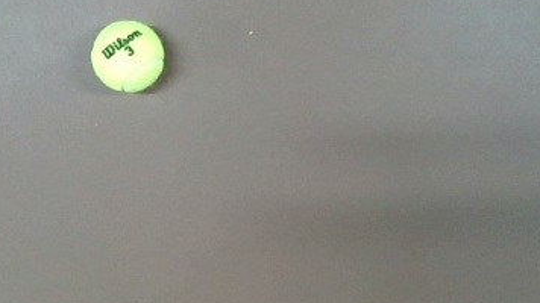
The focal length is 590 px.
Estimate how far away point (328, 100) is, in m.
0.599
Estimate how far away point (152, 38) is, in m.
0.552
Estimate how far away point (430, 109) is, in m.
0.599
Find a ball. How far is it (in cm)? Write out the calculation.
Pixel: (129, 55)
Edge pixels: (90, 56), (166, 56)
Apparent span = 166 - 90 = 76 px
True span ~ 7.1 cm
Distance = focal length * true span / apparent span = 590 * 7.1 / 76 = 55.1 cm
